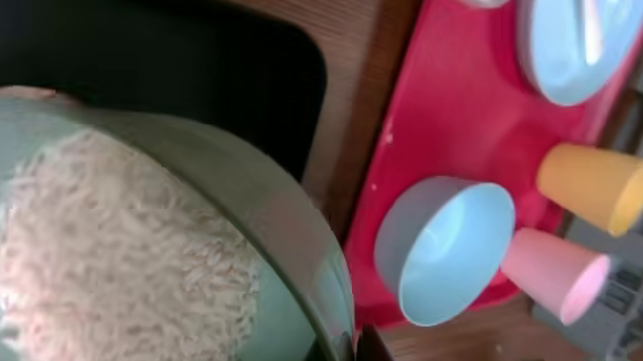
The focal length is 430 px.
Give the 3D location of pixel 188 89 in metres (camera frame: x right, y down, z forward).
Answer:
(-0.062, -0.043, 0.209)

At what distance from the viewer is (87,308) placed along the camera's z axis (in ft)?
0.435

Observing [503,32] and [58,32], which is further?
[503,32]

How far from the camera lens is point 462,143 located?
13.15 inches

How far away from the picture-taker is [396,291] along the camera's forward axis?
0.952 ft

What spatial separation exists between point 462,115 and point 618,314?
35.2 cm

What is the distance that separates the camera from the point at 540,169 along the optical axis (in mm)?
413

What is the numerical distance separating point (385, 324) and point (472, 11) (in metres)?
0.255

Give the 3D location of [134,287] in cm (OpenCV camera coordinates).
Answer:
(-5.4, 3.1, 12.8)

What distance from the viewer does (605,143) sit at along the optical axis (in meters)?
0.479

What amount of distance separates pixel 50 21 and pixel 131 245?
10.5 centimetres

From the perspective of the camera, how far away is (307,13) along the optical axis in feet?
0.752

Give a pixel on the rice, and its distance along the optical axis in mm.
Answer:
[114, 284], 129 mm

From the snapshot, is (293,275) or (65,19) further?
(65,19)

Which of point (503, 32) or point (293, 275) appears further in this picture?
point (503, 32)

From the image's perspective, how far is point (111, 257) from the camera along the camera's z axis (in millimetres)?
127

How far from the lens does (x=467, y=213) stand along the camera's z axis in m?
0.343

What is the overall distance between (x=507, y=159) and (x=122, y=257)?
1.111ft
